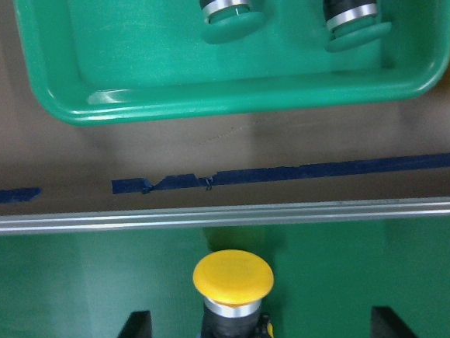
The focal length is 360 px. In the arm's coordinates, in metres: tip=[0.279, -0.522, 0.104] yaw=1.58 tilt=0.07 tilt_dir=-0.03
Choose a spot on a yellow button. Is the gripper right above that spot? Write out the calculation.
Yellow button: pixel (233, 277)
Going straight down, the gripper lands at: (255, 290)
Offset right in the picture ≈ -0.011 m
Offset up in the picture ≈ 0.005 m
Picture right, in the arm's axes = (cos(yaw), sin(yaw)) = (cos(1.58), sin(1.58)) = (-0.009, 1.000)
Picture up, in the arm's axes = (-sin(yaw), cos(yaw)) = (-1.000, -0.009)
Move = offset right × picture right + offset up × picture up = -0.011 × (-0.009, 1.000) + 0.005 × (-1.000, -0.009) = (-0.005, -0.011) m
New position = tip + move = (0.279, -0.522) + (-0.005, -0.011) = (0.274, -0.533) m
Distance to move = √((-0.005)² + (-0.011)²) = 0.012 m
Lined up (within 0.02 m)? 0.012 < 0.02, so yes
